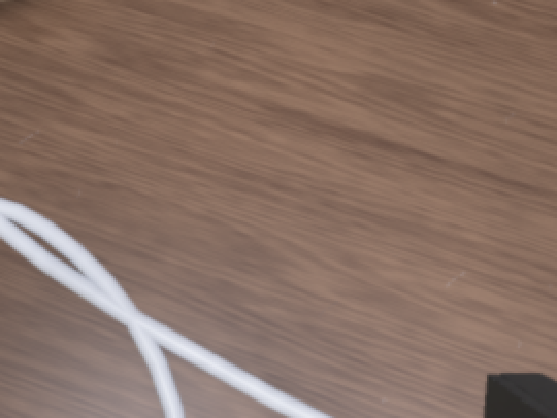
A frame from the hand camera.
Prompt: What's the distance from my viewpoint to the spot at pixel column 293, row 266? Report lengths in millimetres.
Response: Roughly 218 mm from the viewpoint.

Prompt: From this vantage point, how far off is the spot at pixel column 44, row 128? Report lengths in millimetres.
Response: About 222 mm.

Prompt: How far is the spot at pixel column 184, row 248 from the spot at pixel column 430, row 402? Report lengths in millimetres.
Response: That's roughly 100 mm.

